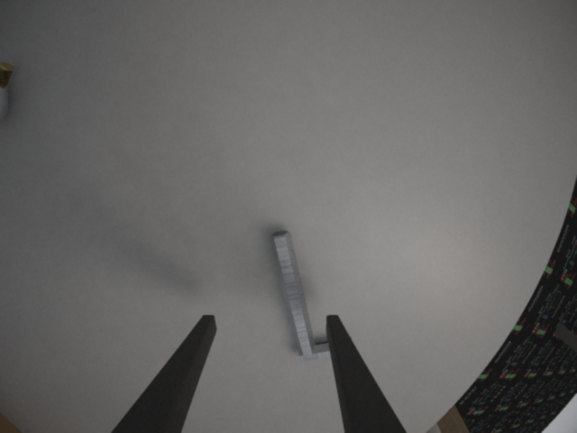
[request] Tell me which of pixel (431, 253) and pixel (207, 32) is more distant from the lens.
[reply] Pixel (431, 253)
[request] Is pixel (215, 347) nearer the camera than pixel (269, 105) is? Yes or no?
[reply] No
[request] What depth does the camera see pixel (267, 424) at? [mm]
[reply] 158 mm
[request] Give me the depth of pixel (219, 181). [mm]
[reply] 117 mm
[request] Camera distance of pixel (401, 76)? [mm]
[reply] 105 mm
